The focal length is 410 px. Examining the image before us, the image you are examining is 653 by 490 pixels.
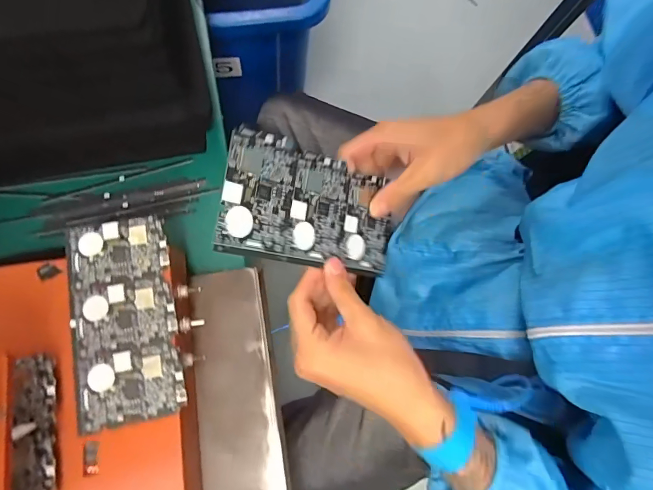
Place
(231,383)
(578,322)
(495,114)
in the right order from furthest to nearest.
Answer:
(231,383) → (495,114) → (578,322)

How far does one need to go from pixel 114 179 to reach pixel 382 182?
0.980ft

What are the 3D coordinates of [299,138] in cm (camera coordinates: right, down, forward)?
(-4.3, -17.2, 63.6)

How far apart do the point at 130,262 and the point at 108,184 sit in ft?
0.462

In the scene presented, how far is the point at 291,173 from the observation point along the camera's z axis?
0.291 m

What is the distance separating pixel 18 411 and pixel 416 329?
1.247 ft

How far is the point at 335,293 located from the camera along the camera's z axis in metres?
0.308

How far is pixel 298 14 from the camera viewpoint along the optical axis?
60.5 cm

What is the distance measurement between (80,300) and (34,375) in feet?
0.204

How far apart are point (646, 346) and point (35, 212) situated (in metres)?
0.538

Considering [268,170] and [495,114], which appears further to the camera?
[495,114]

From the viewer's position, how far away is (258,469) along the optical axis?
1.323ft

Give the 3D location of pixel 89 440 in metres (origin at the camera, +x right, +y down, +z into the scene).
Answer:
(-0.188, 0.152, 0.333)

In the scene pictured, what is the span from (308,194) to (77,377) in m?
0.240

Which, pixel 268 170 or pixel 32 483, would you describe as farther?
pixel 32 483

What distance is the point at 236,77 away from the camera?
782 mm

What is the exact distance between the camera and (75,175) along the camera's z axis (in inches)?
17.36

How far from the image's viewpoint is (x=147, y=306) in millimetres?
350

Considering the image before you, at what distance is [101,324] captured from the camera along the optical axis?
344 millimetres

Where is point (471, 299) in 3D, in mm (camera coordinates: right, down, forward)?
(149, 54, 440)

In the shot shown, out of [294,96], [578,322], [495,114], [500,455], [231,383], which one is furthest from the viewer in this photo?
[294,96]

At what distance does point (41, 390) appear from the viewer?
321 mm
